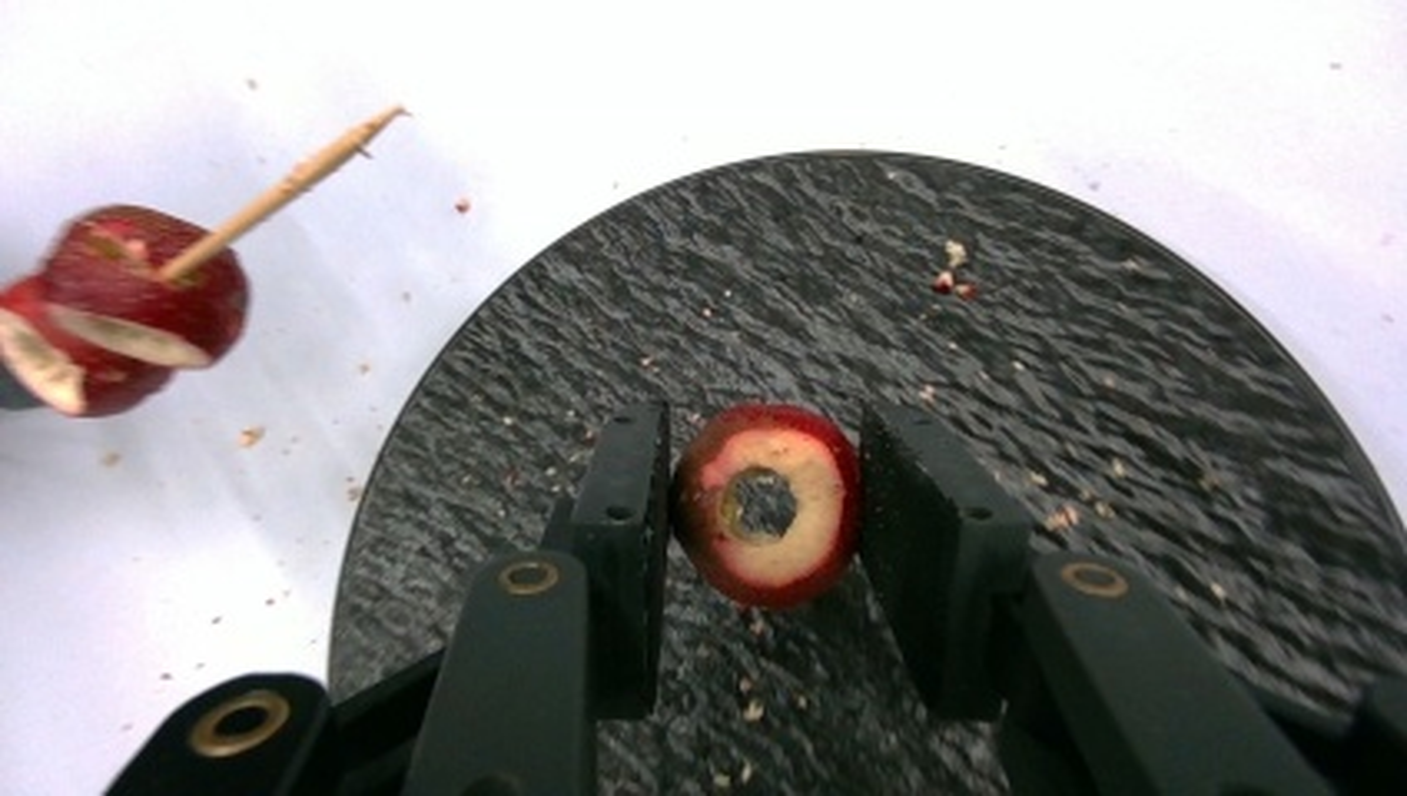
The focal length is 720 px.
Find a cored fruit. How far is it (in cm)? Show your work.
Position in the image: (768, 439)
Endpoints: (764, 406), (764, 605)
Span in the image = 605 - 406 = 199 px
Actual span ~ 2.7 cm
Depth = focal length * actual span / span in the image = 720 * 2.7 / 199 = 9.8 cm
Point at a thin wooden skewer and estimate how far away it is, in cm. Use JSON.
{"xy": [194, 257], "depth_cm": 12.3}
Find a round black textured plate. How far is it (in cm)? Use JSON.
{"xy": [735, 290], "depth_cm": 17.2}
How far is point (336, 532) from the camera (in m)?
0.20
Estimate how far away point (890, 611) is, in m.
0.09
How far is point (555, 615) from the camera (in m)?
0.06
